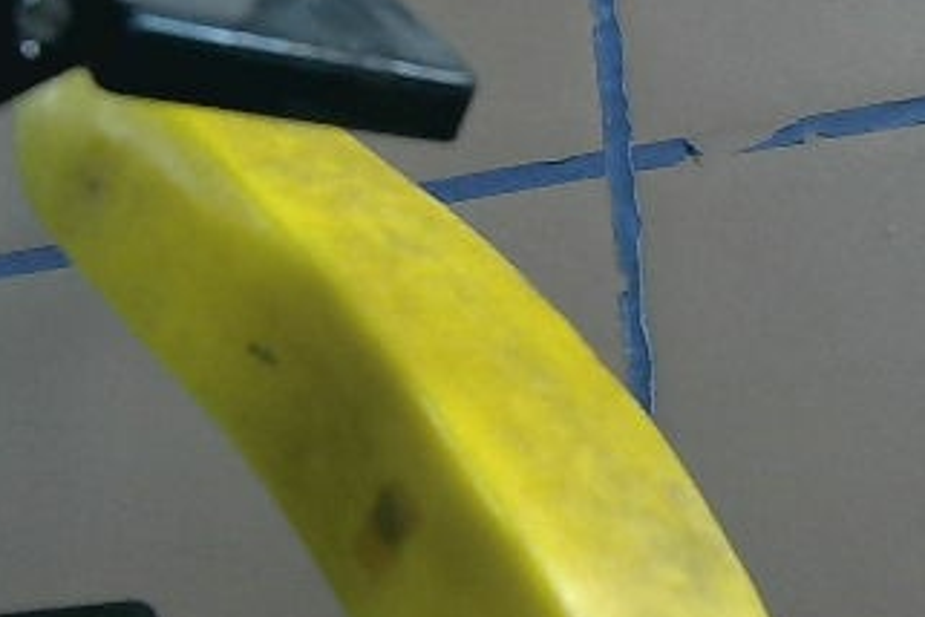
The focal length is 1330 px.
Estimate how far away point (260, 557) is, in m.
0.409
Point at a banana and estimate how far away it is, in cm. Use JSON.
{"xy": [534, 572], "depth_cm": 12.0}
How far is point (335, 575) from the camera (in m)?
0.137
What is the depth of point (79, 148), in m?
0.163
